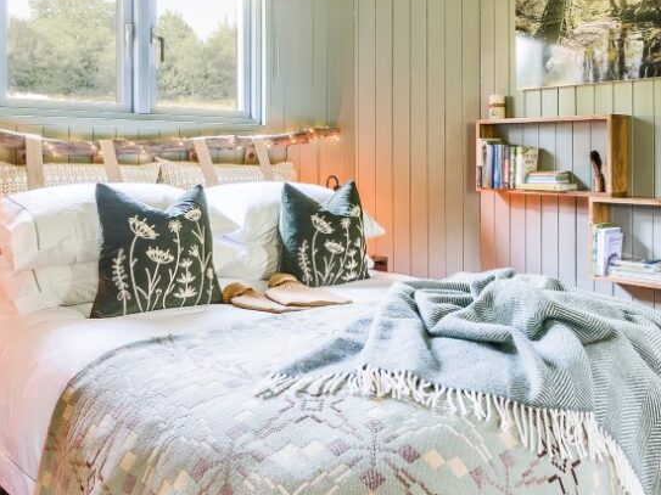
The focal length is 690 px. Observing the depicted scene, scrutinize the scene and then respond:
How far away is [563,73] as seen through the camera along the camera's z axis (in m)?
3.46

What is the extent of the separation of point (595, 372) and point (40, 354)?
145cm

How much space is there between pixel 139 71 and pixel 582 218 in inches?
91.3

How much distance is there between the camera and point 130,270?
7.52 feet

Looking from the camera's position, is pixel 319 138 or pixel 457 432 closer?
pixel 457 432

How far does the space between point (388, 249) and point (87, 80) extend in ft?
6.21

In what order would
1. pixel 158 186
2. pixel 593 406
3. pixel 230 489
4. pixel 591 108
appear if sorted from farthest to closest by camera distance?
pixel 591 108 > pixel 158 186 > pixel 593 406 > pixel 230 489

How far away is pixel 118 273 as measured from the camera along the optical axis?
2.27 meters

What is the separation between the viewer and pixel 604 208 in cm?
333

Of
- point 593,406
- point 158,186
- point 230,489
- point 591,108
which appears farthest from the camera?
point 591,108

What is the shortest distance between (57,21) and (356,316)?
1907 mm

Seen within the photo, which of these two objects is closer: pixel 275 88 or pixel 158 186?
pixel 158 186

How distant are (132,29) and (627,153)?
2.42m

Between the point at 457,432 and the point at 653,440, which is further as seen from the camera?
the point at 653,440

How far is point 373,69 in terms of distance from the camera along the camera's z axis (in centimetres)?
395

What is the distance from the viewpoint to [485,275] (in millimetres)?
2185

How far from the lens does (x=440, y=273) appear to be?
4099 millimetres

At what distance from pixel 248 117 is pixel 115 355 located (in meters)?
1.98

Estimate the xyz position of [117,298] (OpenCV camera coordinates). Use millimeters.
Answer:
(-657, 139, 2259)

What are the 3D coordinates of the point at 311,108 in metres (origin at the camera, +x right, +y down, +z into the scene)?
(-0.09, -0.79, 3.75)

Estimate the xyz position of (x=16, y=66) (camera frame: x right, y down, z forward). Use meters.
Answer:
(-1.27, -0.77, 2.85)

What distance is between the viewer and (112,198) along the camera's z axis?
2382mm

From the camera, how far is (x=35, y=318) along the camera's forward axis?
2.27 metres
